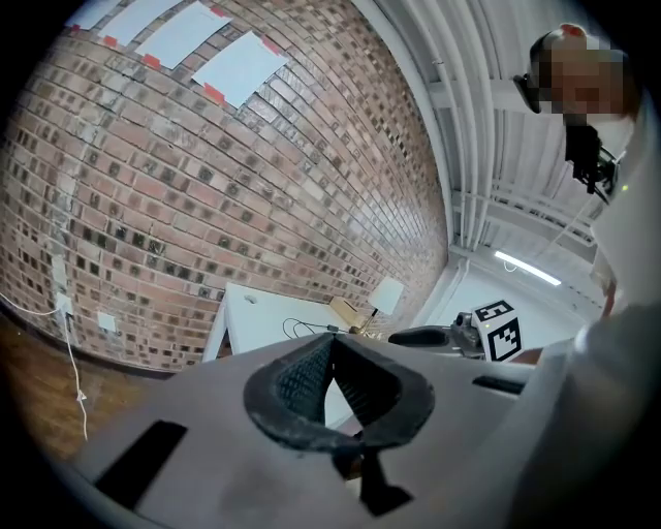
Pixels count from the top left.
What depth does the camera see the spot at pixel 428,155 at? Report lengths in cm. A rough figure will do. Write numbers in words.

One hundred eleven centimetres.

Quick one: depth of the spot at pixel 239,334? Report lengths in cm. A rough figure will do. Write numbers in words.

Thirty-nine centimetres.

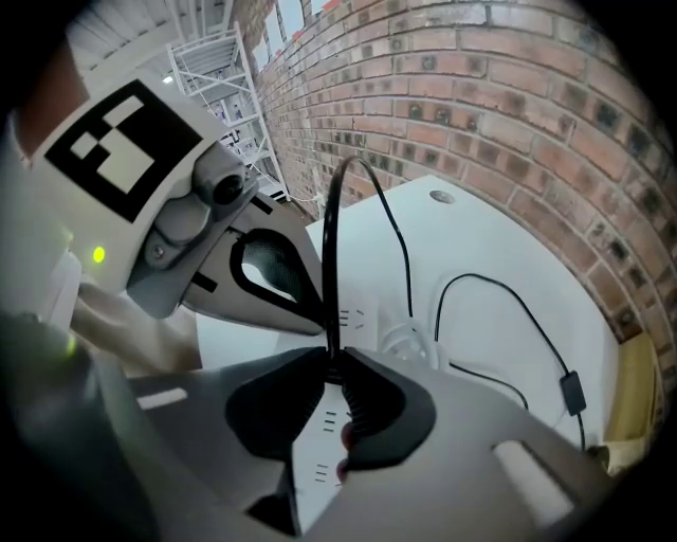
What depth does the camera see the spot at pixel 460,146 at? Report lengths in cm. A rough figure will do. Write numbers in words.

Twenty-six centimetres.

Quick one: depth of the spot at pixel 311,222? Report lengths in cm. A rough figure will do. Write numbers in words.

One hundred fifty-two centimetres.

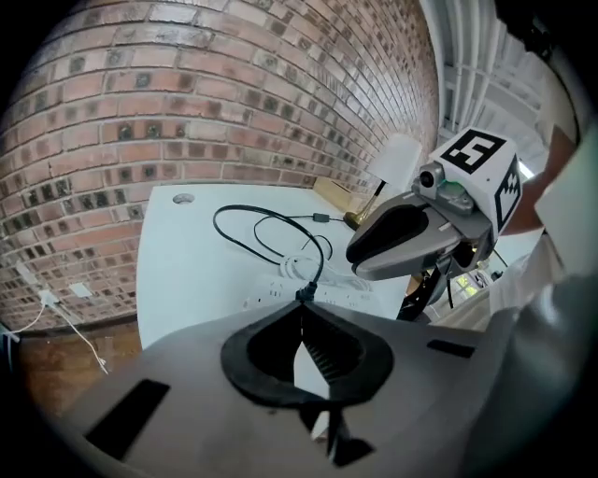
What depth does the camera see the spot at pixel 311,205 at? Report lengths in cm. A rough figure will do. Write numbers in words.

Fifty-five centimetres.

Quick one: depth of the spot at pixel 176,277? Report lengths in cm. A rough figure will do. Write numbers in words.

Seventeen centimetres.

